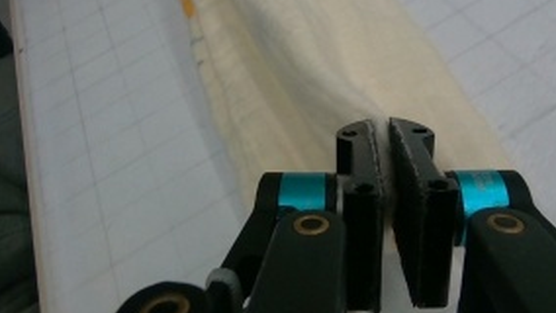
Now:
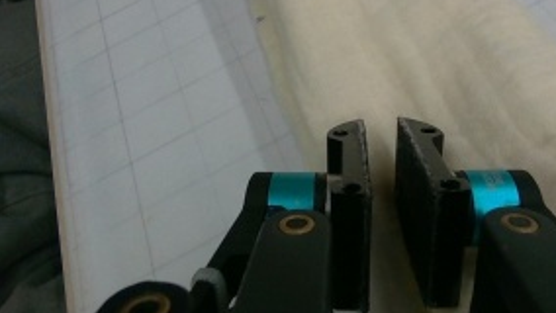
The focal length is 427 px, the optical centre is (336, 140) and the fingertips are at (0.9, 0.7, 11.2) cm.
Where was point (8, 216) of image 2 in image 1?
out of view
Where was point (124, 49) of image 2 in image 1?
[91, 93]
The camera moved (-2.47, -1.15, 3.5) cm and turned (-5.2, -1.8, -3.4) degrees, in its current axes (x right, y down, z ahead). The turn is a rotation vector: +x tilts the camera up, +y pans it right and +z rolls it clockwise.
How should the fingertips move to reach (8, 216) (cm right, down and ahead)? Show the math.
Match in image 1: out of view, so can't triangulate
Depth ≈ 26.7 cm
Right of the camera ≈ -20.7 cm
Down from the camera ≈ 4.8 cm
Offset = (right, down, depth) - fingertips = (-20.7, 4.8, 26.7) - (0.9, 0.7, 11.2) = (-21.6, 4.1, 15.5) cm
Is that point where the fingertips would close? no
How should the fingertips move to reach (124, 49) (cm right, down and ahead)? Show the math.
Match in image 1: (91, 93)
Lens distortion: small
Corrected for the turn = (91, 93) rotated by (5.2, 1.8, 3.4) degrees = (109, 40)
Shift in x = 109 - 124 = -15 px
Pixels from centre = 109 - 336 = -227 px
Depth = (focal length × move right - pixels from centre × move ahead) / shift = (427 × (-2.47) - (-227) × 3.5) / (-15) = (-1054.69 - (-794.5)) / (-15) = -260.19 / (-15) = 17.3 cm
Right of the camera = (x - centre x) × depth / focal length = (124 - 336) × 17.3 / 427 = -8.6 cm
Down from the camera = (y - centre y) × depth / focal length = (49 - 140) × 17.3 / 427 = -3.7 cm
Offset = (right, down, depth) - fingertips = (-8.6, -3.7, 17.3) - (0.9, 0.7, 11.2) = (-9.5, -4.4, 6.1) cm
Is that point where the fingertips would close? no
